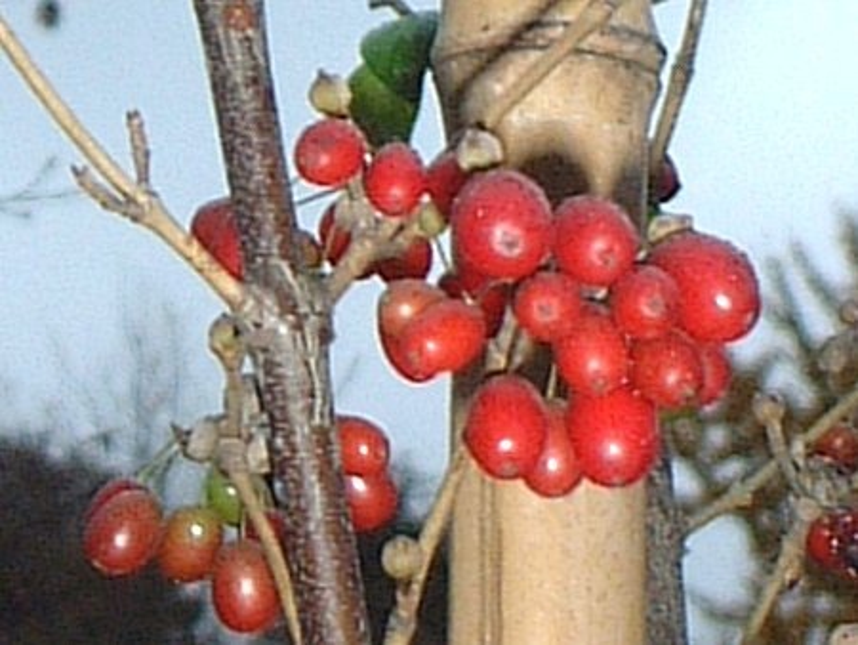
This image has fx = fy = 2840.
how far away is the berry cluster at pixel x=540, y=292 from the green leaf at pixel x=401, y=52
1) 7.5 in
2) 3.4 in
2) 3.4 in
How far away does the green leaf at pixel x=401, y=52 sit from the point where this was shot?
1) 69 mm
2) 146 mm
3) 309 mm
3) 309 mm
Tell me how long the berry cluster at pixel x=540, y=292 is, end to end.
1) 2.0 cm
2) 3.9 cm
2) 3.9 cm
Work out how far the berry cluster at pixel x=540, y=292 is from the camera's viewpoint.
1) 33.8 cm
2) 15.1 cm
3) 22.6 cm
3) 22.6 cm
